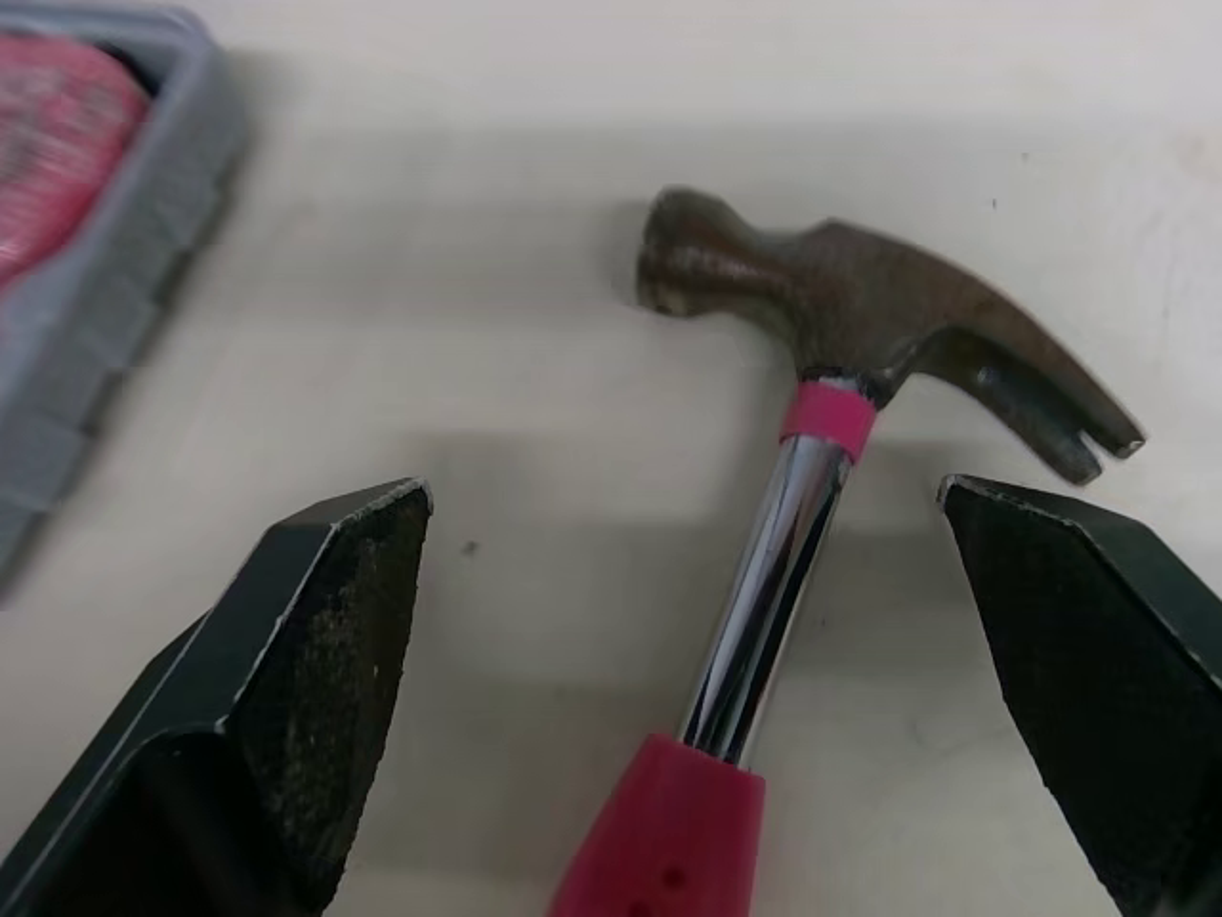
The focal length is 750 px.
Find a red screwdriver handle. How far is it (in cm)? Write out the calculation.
Pixel: (669, 851)
Edges: (594, 824), (757, 846)
Size in pixels = sqrt((757 - 594)^2 + (846 - 824)^2) = 164 px
Real size ≈ 1.9 cm
Depth = focal length * real size / size in pixels = 750 * 1.9 / 164 = 8.7 cm
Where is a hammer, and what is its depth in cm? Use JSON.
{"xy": [871, 310], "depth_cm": 11.2}
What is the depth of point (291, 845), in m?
0.061
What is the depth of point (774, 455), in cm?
11.5
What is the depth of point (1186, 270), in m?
0.125
